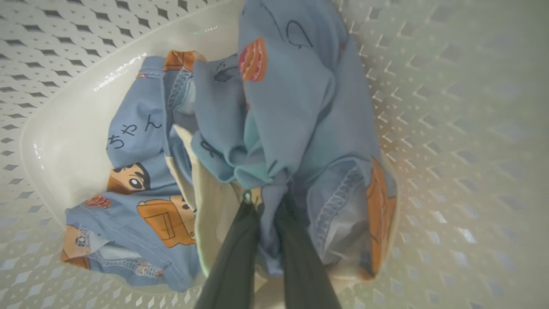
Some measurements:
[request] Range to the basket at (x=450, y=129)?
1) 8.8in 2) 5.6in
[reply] 2
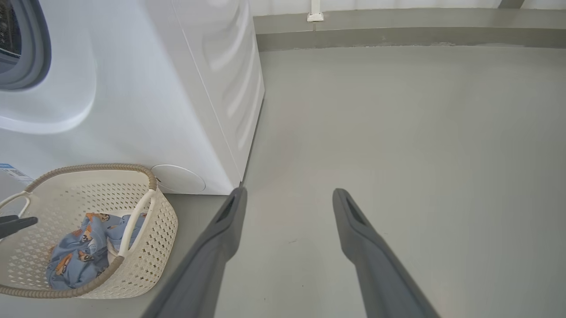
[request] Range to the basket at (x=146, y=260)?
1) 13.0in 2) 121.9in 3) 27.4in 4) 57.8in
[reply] 1
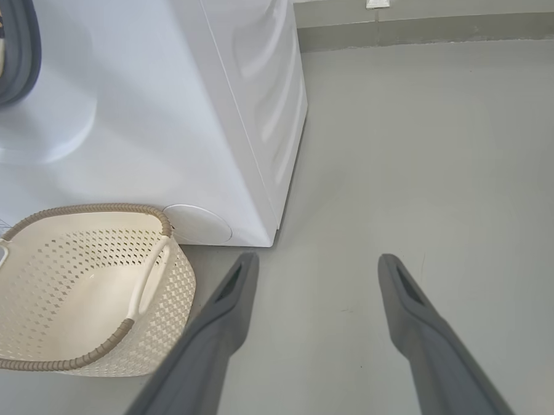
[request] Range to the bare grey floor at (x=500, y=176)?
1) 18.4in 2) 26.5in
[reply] 1
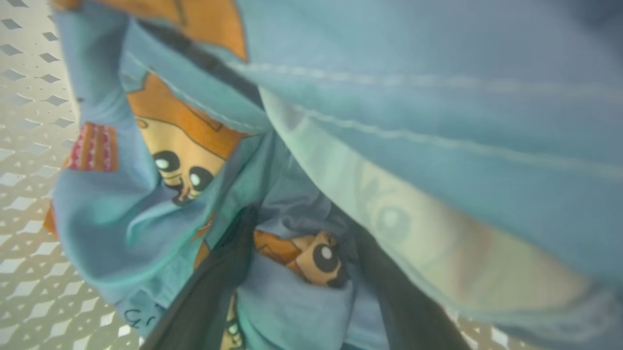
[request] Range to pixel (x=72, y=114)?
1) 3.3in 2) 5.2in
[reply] 2
